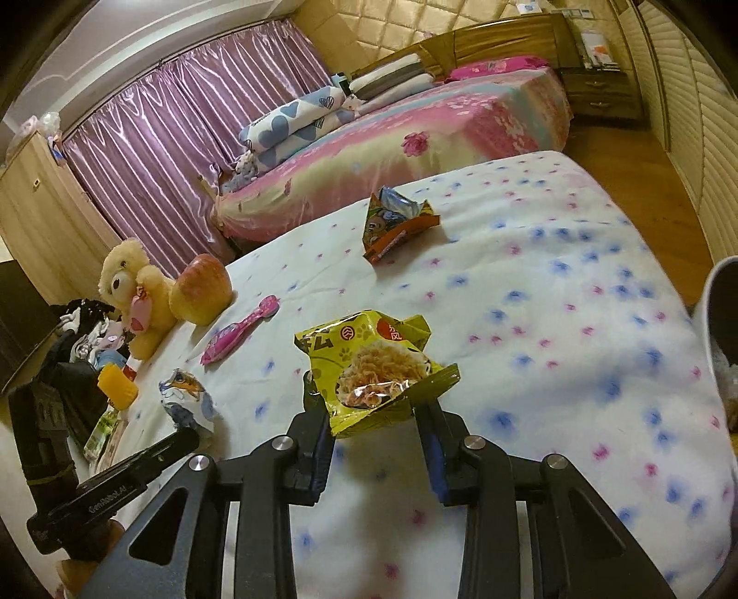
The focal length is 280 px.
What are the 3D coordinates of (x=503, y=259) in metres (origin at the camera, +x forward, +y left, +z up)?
(0.173, -0.084, 0.039)

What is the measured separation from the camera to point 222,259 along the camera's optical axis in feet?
7.270

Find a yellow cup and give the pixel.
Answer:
(117, 384)

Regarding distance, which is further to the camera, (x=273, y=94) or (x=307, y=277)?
(x=273, y=94)

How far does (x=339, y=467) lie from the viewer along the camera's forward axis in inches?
5.22

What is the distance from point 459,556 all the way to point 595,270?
0.537 feet

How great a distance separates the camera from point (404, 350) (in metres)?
0.101

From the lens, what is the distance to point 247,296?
334mm

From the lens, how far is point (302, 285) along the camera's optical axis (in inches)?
11.01

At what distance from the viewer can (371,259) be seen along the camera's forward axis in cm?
23.4

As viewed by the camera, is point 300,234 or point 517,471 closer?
point 517,471

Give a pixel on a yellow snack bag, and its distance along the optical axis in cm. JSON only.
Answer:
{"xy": [373, 364], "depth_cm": 10.1}

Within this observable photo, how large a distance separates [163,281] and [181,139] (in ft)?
7.520

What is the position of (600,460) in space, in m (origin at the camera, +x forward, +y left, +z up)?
(0.076, -0.090, -0.057)

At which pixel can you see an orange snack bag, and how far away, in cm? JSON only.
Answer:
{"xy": [392, 221], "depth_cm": 22.4}

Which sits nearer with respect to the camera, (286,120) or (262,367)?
(262,367)

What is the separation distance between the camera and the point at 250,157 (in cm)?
185.1

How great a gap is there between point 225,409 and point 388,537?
173 millimetres

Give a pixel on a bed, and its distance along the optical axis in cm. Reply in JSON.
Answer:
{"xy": [392, 138], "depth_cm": 56.8}

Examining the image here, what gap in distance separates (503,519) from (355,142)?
0.843 m

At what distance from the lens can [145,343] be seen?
1.359 feet
